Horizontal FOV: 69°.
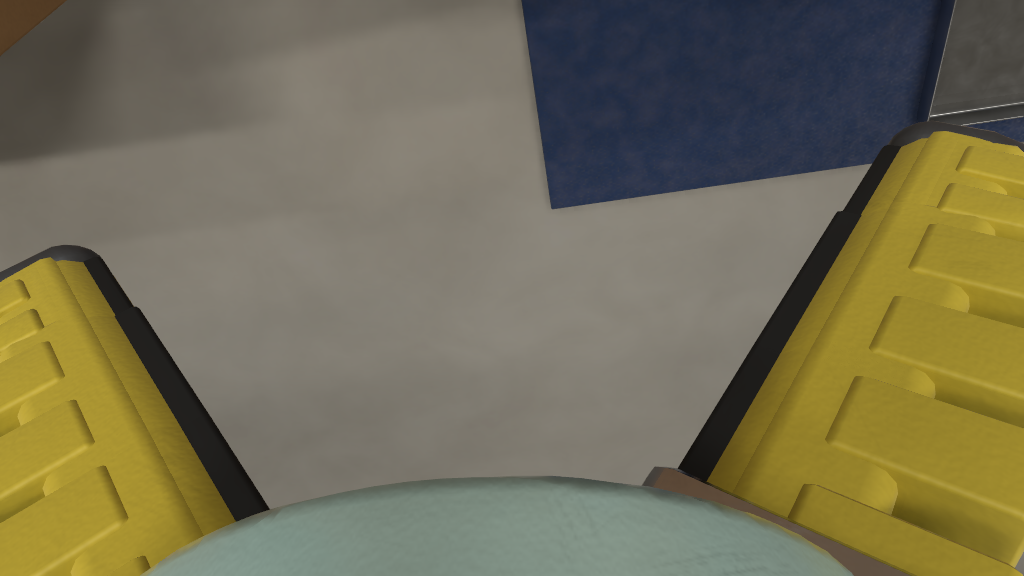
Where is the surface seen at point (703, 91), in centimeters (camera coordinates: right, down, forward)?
(39.7, -40.7, 154.8)

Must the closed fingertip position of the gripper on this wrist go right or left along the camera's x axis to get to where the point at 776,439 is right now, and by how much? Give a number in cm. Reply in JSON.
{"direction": "right", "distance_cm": 2.7}

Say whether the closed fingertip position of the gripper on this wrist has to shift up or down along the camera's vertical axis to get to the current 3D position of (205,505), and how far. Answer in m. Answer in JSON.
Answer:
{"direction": "down", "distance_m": 0.024}

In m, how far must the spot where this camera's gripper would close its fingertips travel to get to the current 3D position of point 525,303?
1.81

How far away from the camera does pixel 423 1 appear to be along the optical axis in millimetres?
1424

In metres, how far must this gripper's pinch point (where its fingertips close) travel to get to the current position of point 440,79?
1.48

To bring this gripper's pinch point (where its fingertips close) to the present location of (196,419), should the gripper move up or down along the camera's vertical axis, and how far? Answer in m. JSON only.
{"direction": "down", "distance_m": 0.018}

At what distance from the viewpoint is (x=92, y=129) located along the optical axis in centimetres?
157.6

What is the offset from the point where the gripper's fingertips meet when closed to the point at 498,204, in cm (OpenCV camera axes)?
(-2.8, -19.0, 161.2)

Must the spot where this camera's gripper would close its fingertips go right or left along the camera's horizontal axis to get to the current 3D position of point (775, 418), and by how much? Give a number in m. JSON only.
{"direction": "right", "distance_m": 0.027}

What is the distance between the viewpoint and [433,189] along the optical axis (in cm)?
169.8

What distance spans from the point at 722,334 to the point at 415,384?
862 millimetres

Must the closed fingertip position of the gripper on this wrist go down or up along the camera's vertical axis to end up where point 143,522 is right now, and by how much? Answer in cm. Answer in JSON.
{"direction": "down", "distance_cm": 2.5}

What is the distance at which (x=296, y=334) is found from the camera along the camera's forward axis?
1977mm

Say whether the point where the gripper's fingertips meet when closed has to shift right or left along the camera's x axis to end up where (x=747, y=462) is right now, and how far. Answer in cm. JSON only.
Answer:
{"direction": "right", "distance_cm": 2.4}

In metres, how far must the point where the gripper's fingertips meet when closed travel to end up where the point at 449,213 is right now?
1.64

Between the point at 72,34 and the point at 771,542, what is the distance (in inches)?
67.72

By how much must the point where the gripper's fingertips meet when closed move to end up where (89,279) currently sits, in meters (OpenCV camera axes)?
(-0.057, 0.002, -0.013)

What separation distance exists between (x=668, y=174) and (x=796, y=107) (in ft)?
0.97

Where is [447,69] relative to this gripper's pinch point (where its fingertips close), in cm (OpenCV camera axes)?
(-12.8, -44.0, 139.5)
